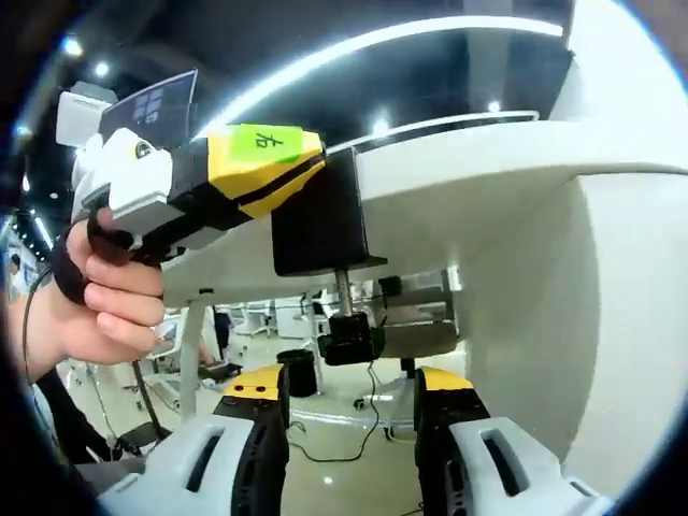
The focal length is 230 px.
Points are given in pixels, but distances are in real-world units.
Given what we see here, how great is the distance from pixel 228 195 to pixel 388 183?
0.068 metres

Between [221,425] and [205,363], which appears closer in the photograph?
[221,425]

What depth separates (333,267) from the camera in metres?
0.101

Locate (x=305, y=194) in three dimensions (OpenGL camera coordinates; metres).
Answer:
(-0.023, 0.031, -0.104)

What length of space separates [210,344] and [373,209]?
209.8 centimetres

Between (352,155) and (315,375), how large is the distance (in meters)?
1.478

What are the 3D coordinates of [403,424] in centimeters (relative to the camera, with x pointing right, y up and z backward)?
(21.6, -73.3, -79.9)

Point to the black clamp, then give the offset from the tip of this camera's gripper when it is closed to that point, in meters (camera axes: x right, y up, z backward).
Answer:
[323, 220], offset (-0.026, 0.072, 0.027)

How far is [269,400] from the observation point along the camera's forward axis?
0.231ft

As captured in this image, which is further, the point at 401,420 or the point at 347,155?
the point at 401,420

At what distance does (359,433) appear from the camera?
31.56 inches

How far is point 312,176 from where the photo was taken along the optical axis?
0.338 feet

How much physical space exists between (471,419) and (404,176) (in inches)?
3.83

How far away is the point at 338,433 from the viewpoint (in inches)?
32.47

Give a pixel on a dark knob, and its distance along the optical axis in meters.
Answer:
(350,335), 0.109 meters

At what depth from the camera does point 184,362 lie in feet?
1.649

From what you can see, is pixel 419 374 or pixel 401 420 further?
pixel 401 420

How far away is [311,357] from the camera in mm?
1333

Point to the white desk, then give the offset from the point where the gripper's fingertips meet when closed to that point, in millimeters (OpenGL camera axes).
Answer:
(505,161), offset (52, 96, 54)

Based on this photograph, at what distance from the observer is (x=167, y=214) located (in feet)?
0.234
